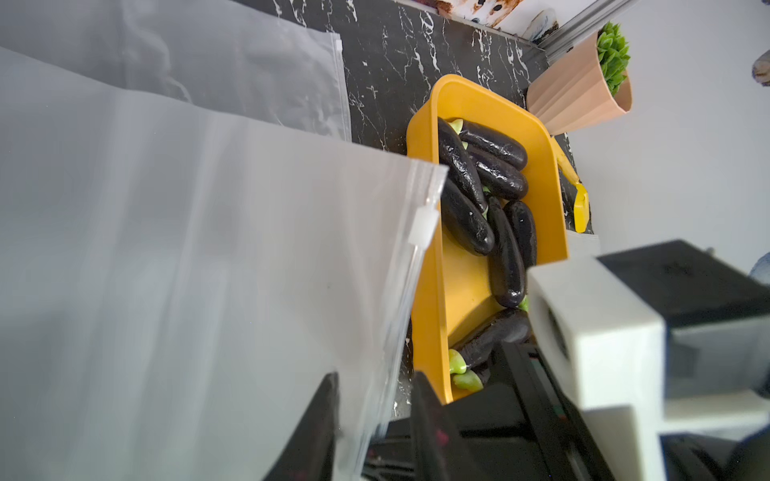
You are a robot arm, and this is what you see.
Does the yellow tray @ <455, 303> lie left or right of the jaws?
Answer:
Right
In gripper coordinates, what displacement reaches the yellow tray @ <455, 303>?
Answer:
Right 102 millimetres; down 142 millimetres; forward 208 millimetres
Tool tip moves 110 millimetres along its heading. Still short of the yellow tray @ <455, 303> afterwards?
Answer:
Yes
